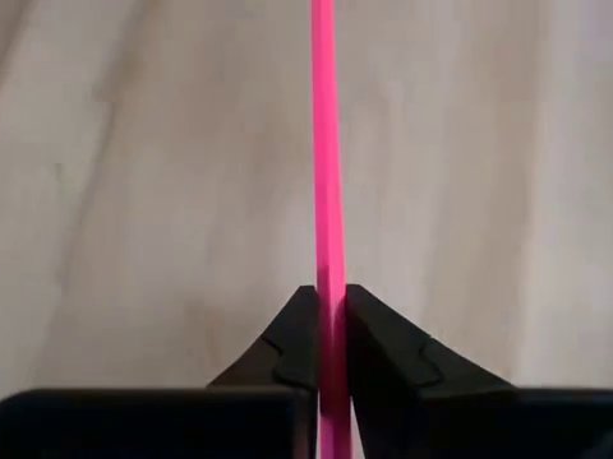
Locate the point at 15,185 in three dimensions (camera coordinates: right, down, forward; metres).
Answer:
(-0.110, -0.017, 0.150)

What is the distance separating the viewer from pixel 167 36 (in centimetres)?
17.7

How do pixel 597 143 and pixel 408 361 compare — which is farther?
pixel 597 143

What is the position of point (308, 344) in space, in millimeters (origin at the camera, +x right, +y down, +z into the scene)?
(0, 20, 71)

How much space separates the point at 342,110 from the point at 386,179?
1.45 inches

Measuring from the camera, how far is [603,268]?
0.20 metres

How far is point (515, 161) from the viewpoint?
0.20 m

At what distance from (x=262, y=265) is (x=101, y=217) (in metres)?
0.07

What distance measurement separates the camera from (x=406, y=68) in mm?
200

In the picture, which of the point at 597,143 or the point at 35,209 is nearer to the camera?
the point at 35,209

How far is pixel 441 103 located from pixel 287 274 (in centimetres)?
11.2

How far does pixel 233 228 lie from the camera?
0.17m

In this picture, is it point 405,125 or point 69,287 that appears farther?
point 405,125

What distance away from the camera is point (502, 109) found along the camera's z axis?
0.682 feet

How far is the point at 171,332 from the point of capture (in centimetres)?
15.2

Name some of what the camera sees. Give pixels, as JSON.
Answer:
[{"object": "stick", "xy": [326, 152]}]

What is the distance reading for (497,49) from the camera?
215 mm

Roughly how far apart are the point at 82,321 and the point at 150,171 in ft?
0.20
